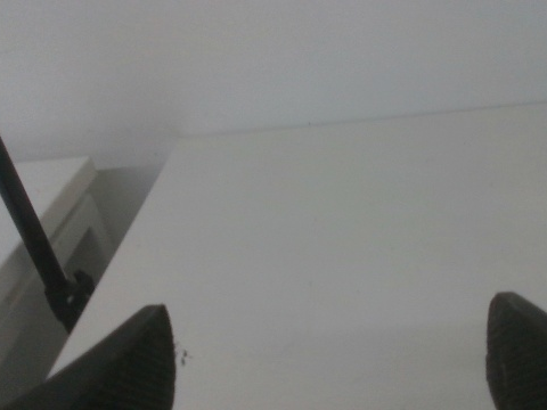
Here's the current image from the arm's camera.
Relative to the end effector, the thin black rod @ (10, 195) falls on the left.
